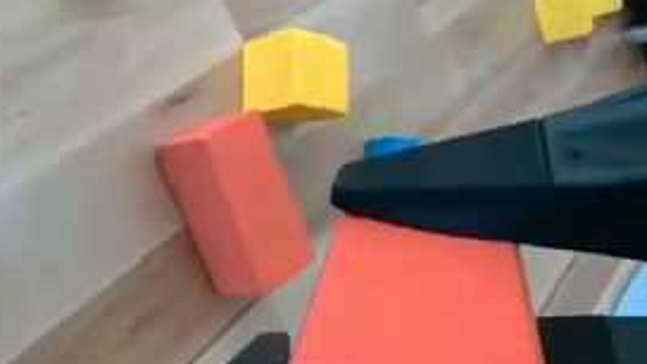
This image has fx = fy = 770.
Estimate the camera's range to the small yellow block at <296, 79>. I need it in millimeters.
293 mm

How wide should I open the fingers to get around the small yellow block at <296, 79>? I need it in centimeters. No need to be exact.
4 cm

